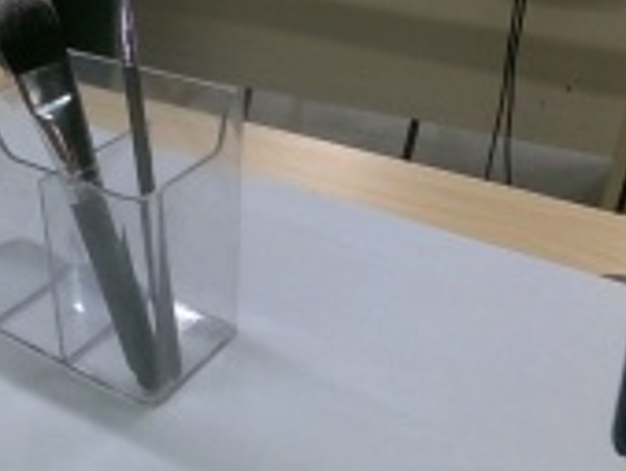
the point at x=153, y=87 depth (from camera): 28.7 cm.
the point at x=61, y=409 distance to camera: 27.6 cm.
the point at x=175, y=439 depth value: 26.9 cm.
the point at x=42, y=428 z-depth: 26.7 cm.
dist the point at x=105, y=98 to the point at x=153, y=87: 2.3 cm.
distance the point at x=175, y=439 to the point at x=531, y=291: 17.0 cm.
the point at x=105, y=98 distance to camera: 29.8 cm.
